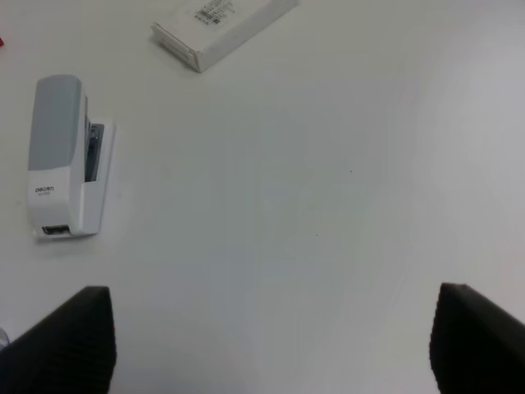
Measured against the claw, the stapler @ (x=66, y=169) lies left.
